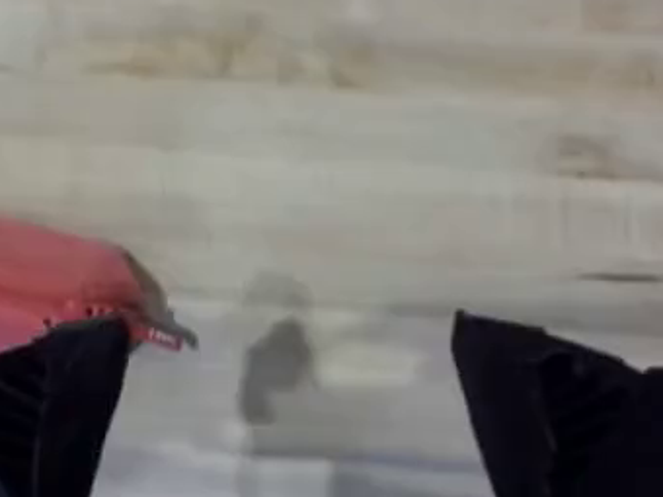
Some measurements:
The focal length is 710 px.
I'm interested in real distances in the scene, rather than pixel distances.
[request] How far is the spot at pixel (628, 45) away from the spot at pixel (447, 414)?
[reply] 24.6cm
[request] The spot at pixel (184, 41) and the spot at pixel (63, 310): which is further from the camera?
[reply] The spot at pixel (184, 41)
[request] How far from the camera would you say the spot at pixel (447, 414) is?
[reply] 41.4cm
[request] What's the camera depth reading for the spot at pixel (628, 45)?
[reply] 44.5cm
[request] Tell me the distance from the viewpoint to the spot at pixel (141, 112).
[reply] 44.0cm
[request] what is distance between the spot at pixel (63, 310) and the spot at pixel (149, 195)
[reply] 11.3cm
[request] For this image, determine the depth of the spot at pixel (149, 195).
[reply] 43.2cm
